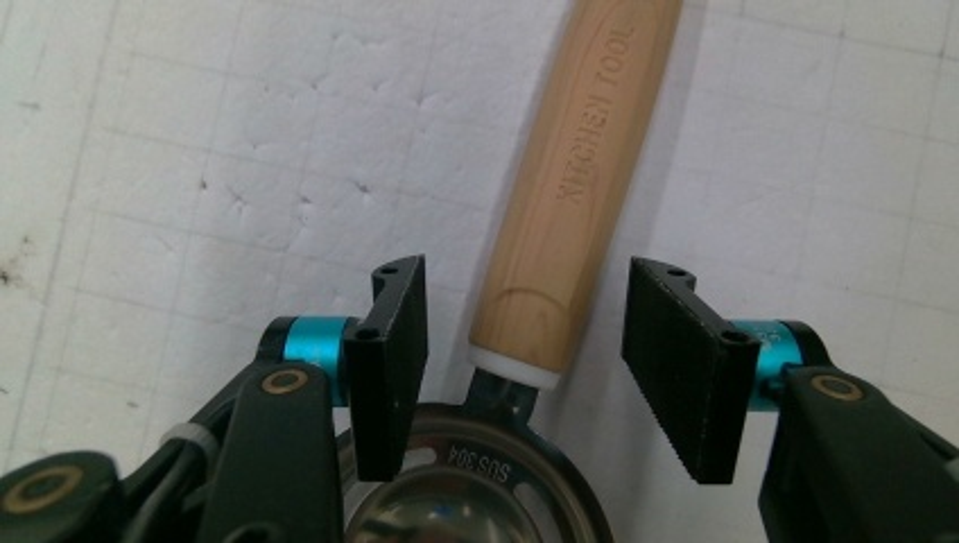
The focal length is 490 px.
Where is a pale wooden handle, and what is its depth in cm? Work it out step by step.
Pixel: (577, 179)
Opposite edges: (520, 165), (622, 198)
Size in the image = sqrt((622 - 520)**2 + (198 - 165)**2) = 107 px
Physical size ~ 2.2 cm
Depth = focal length * physical size / size in the image = 490 * 2.2 / 107 = 10.1 cm
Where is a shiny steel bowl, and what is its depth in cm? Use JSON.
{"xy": [464, 510], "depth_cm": 10.6}
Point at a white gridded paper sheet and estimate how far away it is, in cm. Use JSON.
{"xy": [204, 170], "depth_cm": 11.8}
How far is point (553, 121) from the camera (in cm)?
10.1
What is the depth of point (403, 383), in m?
0.079
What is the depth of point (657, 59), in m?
0.103
